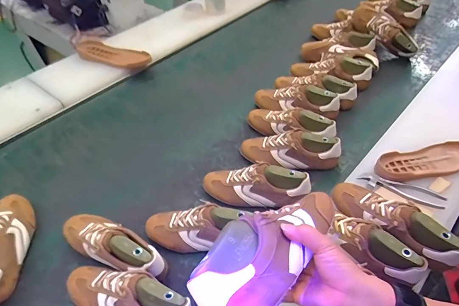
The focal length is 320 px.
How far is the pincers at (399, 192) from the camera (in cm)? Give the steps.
Opposite edges: (357, 179), (445, 206)
Real size parallel to the image plane ~ 21.1 cm
Size in pixels = sqrt((445 - 357)**2 + (206 - 179)**2) = 92 px
Depth = focal length * real size / size in pixels = 320 * 21.1 / 92 = 73.4 cm
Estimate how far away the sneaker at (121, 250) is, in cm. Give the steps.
Opposite edges: (63, 224), (167, 269)
Real size parallel to the image plane ~ 24.3 cm
Size in pixels = sqrt((167 - 63)**2 + (269 - 224)**2) = 113 px
Depth = focal length * real size / size in pixels = 320 * 24.3 / 113 = 68.8 cm
